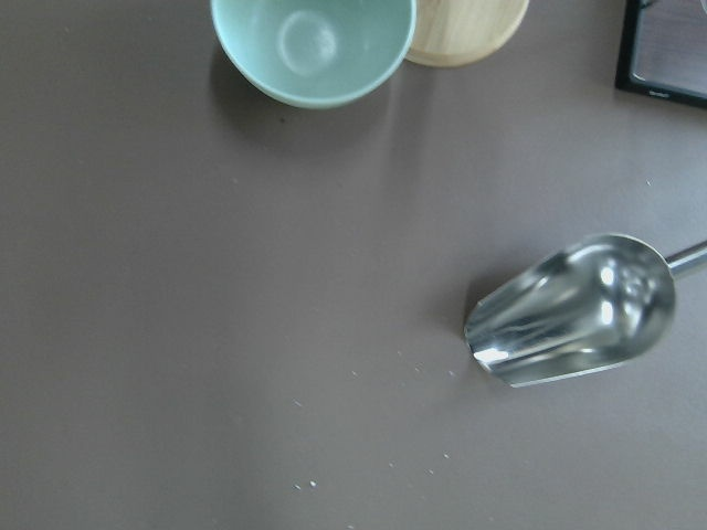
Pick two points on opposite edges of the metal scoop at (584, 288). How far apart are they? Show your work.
True size ≈ 9.3 cm
Edges: (565, 249), (621, 362)
Size in pixels = sqrt((621 - 565)^2 + (362 - 249)^2) = 126 px
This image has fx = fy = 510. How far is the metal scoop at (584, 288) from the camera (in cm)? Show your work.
Distance = focal length * true size / size in pixels = 510 * 9.3 / 126 = 37.6 cm
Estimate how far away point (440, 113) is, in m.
0.402
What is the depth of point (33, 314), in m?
0.360
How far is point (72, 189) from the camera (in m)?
0.367
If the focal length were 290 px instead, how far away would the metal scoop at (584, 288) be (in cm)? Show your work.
Distance = focal length * true size / size in pixels = 290 * 9.3 / 126 = 21.4 cm
